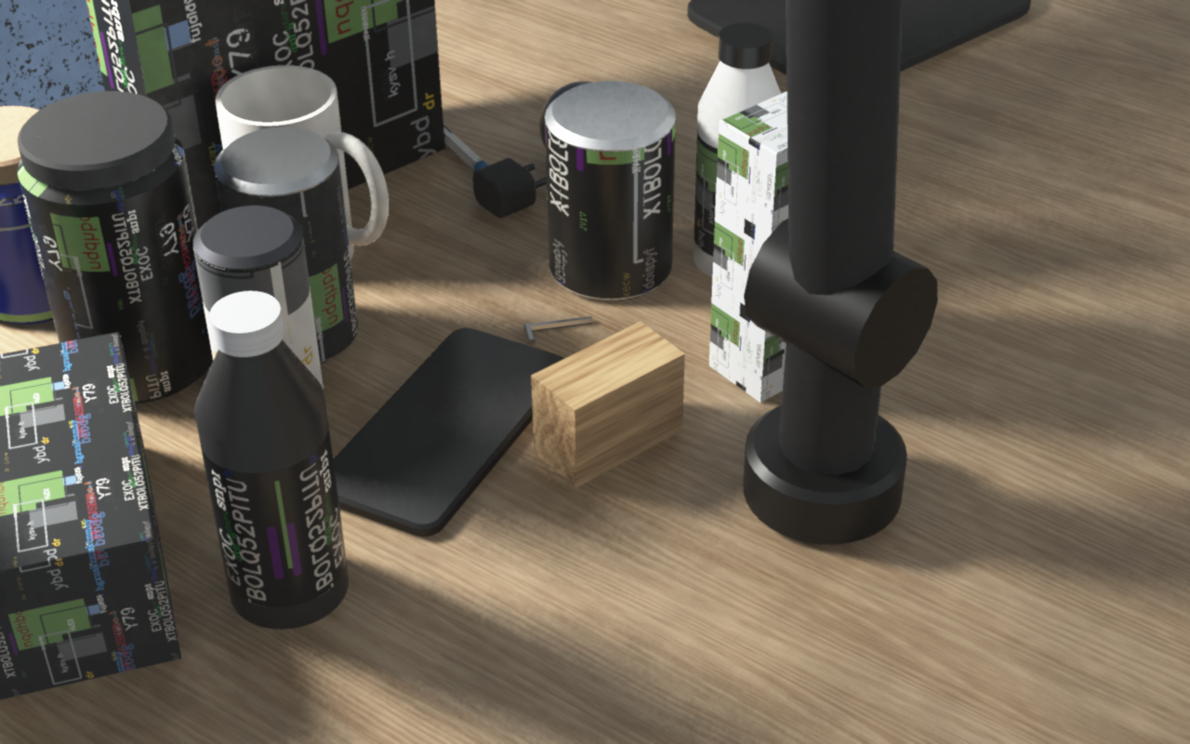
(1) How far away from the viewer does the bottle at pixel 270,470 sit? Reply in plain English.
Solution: The camera is 30.9 in from the bottle at pixel 270,470.
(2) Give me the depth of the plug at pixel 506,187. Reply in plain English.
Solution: 43.5 in.
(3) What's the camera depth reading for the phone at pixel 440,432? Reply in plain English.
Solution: About 37.2 in.
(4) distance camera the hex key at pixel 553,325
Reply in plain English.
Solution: 40.4 in or so.
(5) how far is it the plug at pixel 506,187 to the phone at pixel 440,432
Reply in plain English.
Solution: About 8.6 in apart.
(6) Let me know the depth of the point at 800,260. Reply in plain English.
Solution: 31.8 in from the camera.
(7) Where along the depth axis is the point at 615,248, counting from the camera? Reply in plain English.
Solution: About 40.2 in from the camera.
